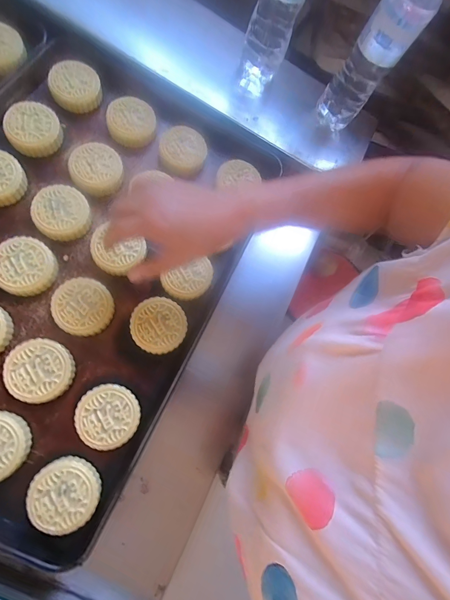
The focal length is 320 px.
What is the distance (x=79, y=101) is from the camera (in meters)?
0.463

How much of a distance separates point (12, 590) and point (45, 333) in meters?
0.266

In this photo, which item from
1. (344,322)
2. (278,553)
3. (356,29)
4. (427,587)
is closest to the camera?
(427,587)

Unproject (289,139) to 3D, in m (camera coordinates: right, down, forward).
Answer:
(0.105, -0.258, 0.514)

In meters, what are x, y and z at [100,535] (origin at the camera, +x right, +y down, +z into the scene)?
(-0.140, 0.265, 0.358)

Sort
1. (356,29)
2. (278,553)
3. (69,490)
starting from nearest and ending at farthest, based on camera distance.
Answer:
(278,553)
(69,490)
(356,29)

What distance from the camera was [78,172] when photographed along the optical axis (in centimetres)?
43.4

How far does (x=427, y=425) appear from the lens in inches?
7.22

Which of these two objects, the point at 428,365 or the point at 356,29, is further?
the point at 356,29

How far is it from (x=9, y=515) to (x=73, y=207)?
1.212 ft

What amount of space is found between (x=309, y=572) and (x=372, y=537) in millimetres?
47

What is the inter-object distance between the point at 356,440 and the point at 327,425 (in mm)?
23

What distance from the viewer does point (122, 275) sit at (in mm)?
429

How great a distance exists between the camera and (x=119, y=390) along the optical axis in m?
0.379

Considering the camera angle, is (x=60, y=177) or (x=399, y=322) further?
(x=60, y=177)

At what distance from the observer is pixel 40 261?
39.7 centimetres

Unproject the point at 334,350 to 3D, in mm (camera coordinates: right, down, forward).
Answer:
(86, 40, 251)

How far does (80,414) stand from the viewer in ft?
1.198

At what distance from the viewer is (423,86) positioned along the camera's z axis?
23.58 inches

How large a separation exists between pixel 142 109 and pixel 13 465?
0.494m

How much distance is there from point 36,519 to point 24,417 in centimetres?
10.7

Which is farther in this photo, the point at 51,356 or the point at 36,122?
the point at 36,122

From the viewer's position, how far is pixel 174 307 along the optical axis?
41.6cm
